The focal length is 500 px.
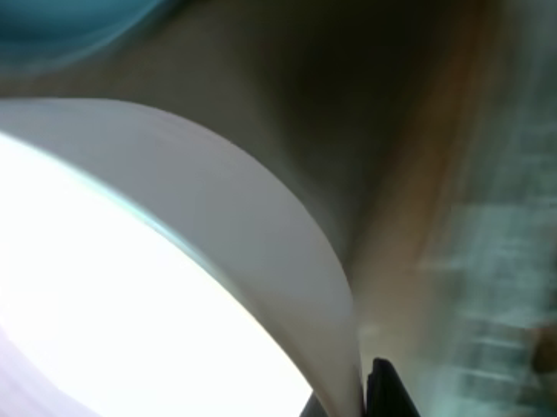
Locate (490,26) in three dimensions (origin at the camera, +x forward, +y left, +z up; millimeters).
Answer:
(247, -110, 95)

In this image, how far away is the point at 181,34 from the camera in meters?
0.28

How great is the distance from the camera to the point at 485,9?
9.73 inches

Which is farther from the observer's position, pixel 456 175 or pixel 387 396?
pixel 456 175

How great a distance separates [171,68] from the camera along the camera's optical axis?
27.9cm

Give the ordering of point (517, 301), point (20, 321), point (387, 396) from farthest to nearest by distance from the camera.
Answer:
point (517, 301) → point (20, 321) → point (387, 396)

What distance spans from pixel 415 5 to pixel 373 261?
0.449 feet

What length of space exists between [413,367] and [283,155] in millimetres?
136

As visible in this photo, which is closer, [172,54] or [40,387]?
[40,387]

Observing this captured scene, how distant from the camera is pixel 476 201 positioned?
253 mm

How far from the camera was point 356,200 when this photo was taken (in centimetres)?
26.7

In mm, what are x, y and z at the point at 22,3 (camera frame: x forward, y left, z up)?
(288, 135, 109)

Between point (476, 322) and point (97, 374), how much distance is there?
18.8 centimetres

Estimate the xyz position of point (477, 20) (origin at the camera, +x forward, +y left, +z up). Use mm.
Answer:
(248, -104, 98)

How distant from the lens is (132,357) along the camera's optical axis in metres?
0.15

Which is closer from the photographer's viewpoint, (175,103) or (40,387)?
(40,387)

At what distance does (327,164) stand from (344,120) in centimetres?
2.5

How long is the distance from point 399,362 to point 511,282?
2.95 inches

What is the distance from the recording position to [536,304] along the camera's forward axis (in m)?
0.25

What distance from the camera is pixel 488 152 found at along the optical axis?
9.89 inches

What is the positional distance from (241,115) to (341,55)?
0.06 m

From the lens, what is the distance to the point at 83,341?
0.16 metres

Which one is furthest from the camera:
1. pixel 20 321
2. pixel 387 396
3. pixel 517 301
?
pixel 517 301
